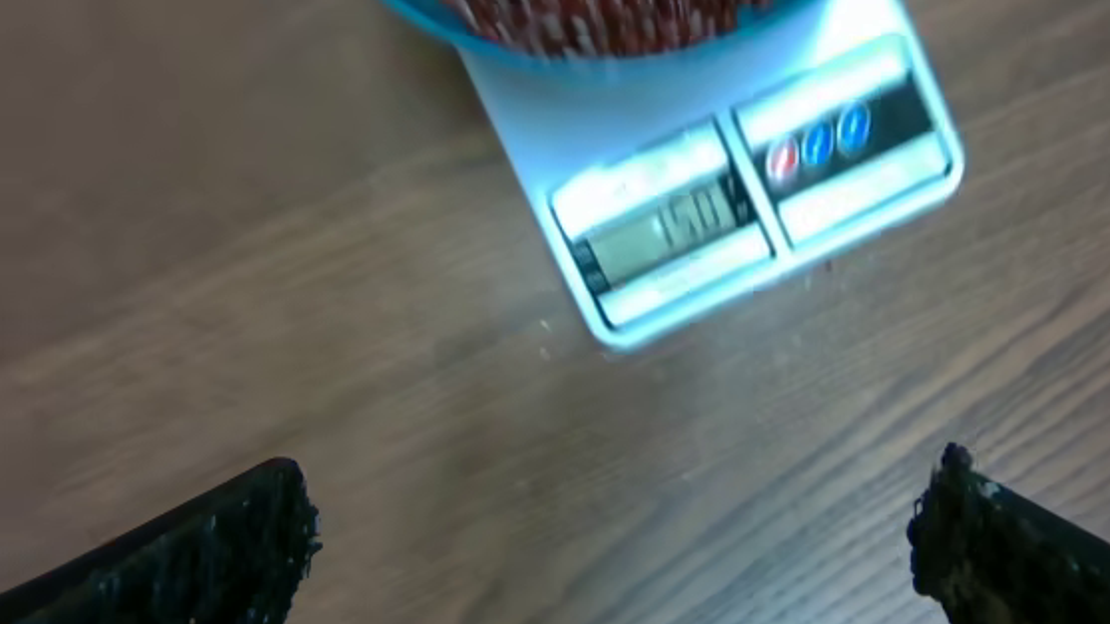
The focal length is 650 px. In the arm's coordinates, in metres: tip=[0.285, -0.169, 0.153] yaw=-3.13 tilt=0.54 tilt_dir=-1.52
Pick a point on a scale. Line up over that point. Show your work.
Scale: pixel (756, 208)
Where the gripper would land: (634, 387)
Error right in the picture ~ 0.044 m
Error up in the picture ~ 0.067 m
Picture right, in the arm's axes = (cos(yaw), sin(yaw)) = (cos(-3.13), sin(-3.13)) = (-1.000, -0.012)
Picture up, in the arm's axes = (-sin(yaw), cos(yaw)) = (0.012, -1.000)
Move = error right * picture right + error up * picture up = 0.044 * (-1.000, -0.012) + 0.067 * (0.012, -1.000) = (-0.043, -0.068) m
New position = tip + move = (0.285, -0.169) + (-0.043, -0.068) = (0.242, -0.237) m
Length of the move = sqrt((-0.043)**2 + (-0.068)**2) = 0.080 m
Lined up before the move (within 0.02 m)? 0.080 >= 0.02, so no
